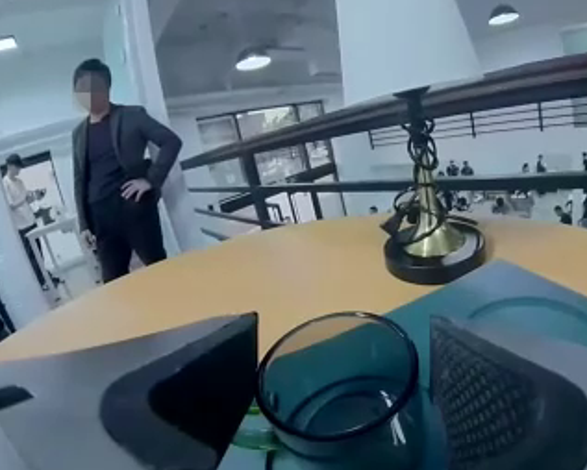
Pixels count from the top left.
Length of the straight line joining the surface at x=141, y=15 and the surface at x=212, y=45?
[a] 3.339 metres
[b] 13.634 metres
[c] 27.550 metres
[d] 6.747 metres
a
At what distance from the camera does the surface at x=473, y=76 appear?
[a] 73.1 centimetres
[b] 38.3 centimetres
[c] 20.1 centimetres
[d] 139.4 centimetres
c
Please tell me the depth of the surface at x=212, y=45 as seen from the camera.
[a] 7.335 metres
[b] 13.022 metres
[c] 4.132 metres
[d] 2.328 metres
c
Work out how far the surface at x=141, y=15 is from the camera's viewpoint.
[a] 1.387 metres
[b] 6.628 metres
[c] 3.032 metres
a
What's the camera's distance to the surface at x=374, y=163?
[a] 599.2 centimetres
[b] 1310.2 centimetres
a
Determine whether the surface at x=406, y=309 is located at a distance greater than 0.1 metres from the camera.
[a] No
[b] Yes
b
